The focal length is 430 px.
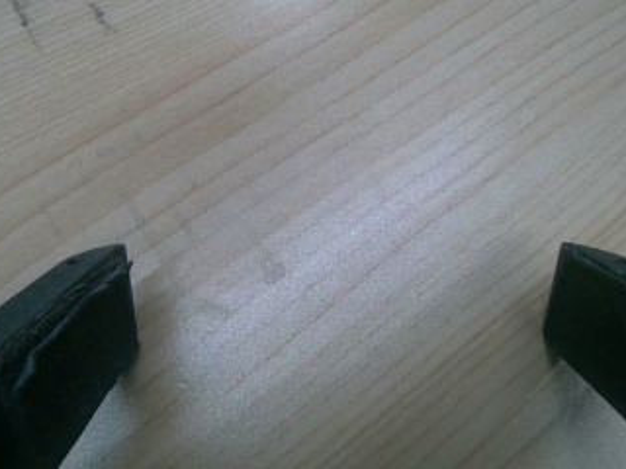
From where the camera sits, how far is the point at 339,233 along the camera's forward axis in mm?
109

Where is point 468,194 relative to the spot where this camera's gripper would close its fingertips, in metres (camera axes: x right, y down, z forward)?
(0.037, -0.018, 0.000)

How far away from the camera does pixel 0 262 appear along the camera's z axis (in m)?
0.102

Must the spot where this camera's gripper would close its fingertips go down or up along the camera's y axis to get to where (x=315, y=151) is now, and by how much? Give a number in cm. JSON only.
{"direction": "up", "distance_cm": 3.0}

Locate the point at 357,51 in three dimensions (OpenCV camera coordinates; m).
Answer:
(0.013, -0.056, 0.130)

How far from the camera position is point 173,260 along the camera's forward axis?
10.4 cm

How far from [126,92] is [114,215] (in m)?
0.039

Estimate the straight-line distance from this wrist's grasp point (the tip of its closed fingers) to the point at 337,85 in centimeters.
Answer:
5.3

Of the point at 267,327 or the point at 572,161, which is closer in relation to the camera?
the point at 267,327

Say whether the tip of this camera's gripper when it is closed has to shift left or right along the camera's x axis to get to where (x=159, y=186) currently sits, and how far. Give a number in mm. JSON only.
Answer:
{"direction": "left", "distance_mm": 45}

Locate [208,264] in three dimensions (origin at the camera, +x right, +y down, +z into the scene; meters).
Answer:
(-0.026, 0.008, 0.104)

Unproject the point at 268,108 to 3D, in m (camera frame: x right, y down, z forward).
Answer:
(-0.013, -0.036, 0.121)

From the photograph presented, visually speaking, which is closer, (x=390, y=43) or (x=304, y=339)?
(x=304, y=339)

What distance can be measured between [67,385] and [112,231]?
0.050 m

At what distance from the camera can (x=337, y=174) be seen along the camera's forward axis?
11.5cm

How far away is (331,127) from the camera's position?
0.393 ft

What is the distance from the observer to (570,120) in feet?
0.408

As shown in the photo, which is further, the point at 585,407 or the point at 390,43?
the point at 390,43

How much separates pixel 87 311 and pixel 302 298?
49 mm

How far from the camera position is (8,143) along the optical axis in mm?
114

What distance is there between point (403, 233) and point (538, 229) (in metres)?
0.035

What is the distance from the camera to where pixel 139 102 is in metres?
0.120

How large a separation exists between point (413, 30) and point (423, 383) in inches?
4.13

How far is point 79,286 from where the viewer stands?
2.72 inches
